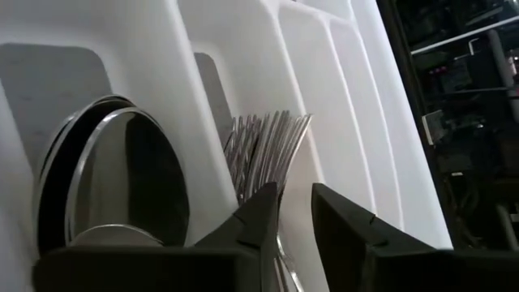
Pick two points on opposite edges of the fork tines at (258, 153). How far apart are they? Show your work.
Physical span ~ 3.6 cm
Edge pixels: (227, 141), (290, 165)
Apparent span = sqrt((290 - 227)**2 + (165 - 141)**2) = 67 px
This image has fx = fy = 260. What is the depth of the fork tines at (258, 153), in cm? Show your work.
Depth = focal length * physical span / apparent span = 260 * 3.6 / 67 = 14.0 cm
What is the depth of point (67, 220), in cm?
7.8
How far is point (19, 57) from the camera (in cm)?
8.5
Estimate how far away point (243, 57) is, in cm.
14.6
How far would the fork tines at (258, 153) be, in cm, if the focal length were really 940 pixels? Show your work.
Depth = focal length * physical span / apparent span = 940 * 3.6 / 67 = 50.5 cm
